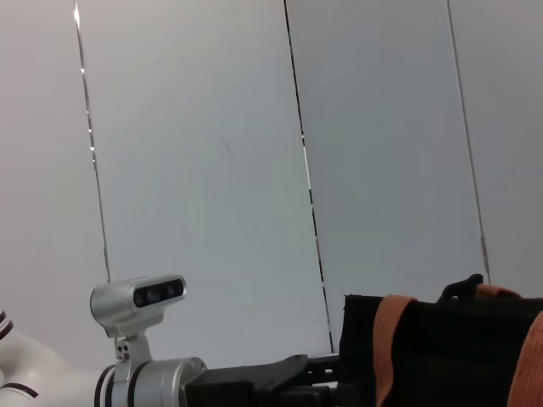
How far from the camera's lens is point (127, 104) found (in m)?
0.92

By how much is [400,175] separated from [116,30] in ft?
1.83

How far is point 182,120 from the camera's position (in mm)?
959

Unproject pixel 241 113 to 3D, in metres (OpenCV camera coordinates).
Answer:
(-0.071, -0.180, 1.010)

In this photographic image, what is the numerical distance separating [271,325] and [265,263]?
12.2cm

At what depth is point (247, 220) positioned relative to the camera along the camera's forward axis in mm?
1005

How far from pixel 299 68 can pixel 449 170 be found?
408 millimetres

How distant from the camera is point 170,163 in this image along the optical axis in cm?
94.6

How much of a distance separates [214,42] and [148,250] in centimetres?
41.5

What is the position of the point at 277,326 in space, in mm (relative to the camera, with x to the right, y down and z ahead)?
(1, 243, 1021)

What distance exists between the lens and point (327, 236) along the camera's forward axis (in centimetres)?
103.7

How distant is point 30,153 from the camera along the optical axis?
2.793 feet

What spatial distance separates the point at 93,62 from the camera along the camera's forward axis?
2.953 feet

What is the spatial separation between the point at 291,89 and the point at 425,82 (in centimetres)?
33.4

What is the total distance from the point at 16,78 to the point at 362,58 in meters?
0.58

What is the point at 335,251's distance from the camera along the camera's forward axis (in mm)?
1025

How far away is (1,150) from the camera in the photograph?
0.83 metres

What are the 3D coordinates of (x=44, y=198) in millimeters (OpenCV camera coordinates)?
(-384, -10, 855)
